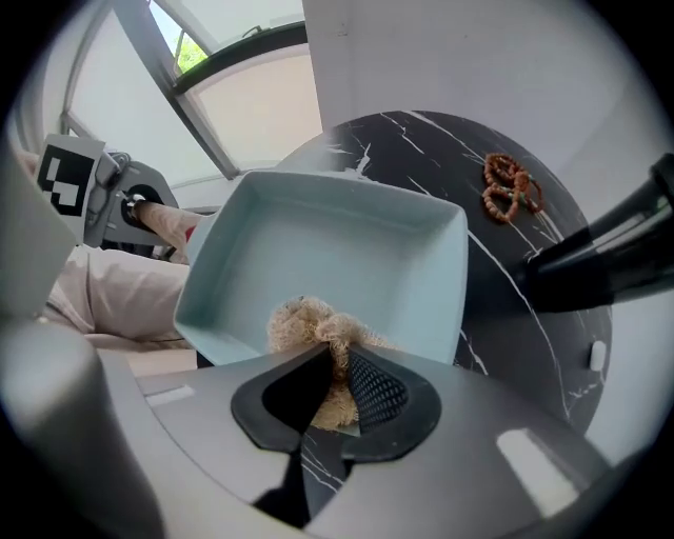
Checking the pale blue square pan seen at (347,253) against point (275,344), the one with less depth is point (275,344).
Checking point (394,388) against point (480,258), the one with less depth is point (394,388).
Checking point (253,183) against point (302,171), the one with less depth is point (253,183).
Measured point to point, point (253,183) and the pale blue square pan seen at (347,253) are 0.12 meters apart.
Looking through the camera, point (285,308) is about 0.12 meters away.
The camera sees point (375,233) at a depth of 0.14 meters.
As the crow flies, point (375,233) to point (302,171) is 0.12 meters.
